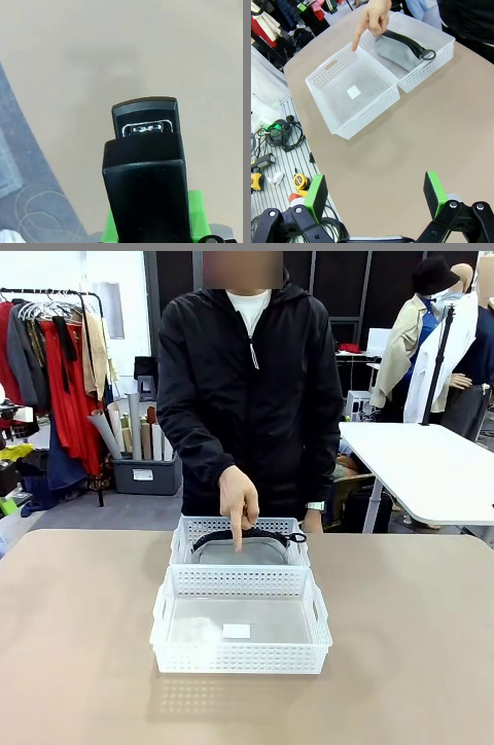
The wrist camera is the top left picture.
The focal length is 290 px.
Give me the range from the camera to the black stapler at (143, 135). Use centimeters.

10.7 cm

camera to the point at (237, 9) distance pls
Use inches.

13.1 in

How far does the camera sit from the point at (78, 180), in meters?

0.377 m

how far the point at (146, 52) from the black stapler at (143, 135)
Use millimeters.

258 mm

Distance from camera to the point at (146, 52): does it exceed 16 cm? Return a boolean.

true

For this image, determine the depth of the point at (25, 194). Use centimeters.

135.3 cm

